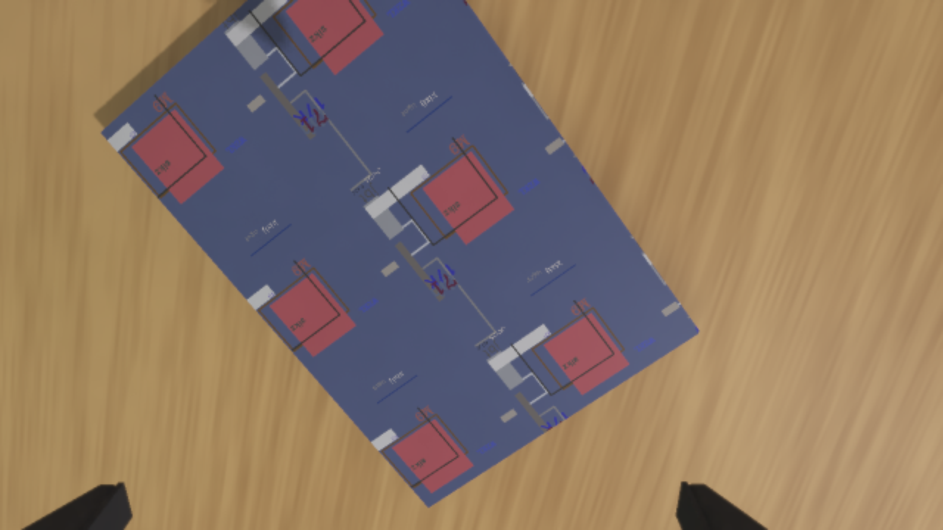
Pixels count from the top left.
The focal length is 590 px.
### fingertips—the point at x=657, y=376 distance? (in mm)
175mm

### Distance between end-effector fingertips and the book? (in mm)
140mm

### What's the z-distance of the point at x=834, y=128 from the camera? (in mm)
223mm

### For alignment with the point at x=292, y=482, would you move the gripper left or right?
left

### Test item: indicate whether the point at x=834, y=128 is located left or right of the gripper.
right

### Give the up/down error between the gripper's forward axis and the point at x=834, y=128, measured in the wrist camera view. (in mm)
up 41mm

